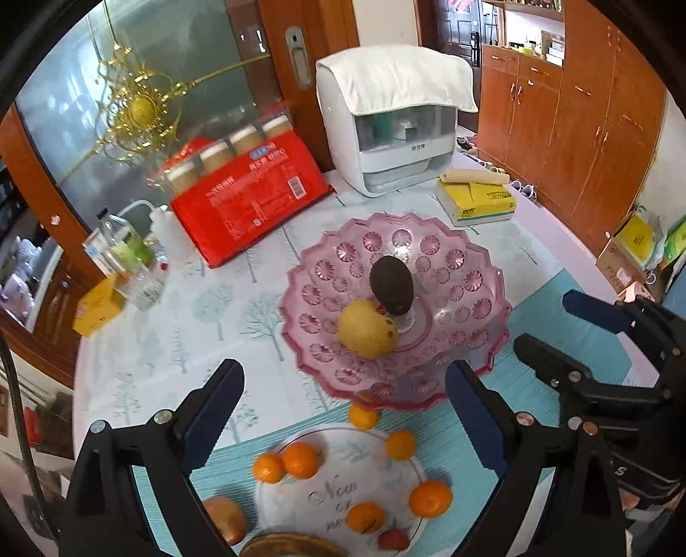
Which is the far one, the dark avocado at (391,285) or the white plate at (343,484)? Looks like the dark avocado.
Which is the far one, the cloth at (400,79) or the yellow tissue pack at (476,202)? Looks like the yellow tissue pack.
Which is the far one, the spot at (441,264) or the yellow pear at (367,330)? Looks like the spot at (441,264).
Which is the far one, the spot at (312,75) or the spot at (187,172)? Looks like the spot at (312,75).
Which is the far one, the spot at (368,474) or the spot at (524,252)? Looks like the spot at (524,252).
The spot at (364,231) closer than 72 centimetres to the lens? yes
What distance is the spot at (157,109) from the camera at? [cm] 35.2 centimetres from the camera.
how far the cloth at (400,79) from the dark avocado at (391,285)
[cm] Straight line: 34.2 centimetres.
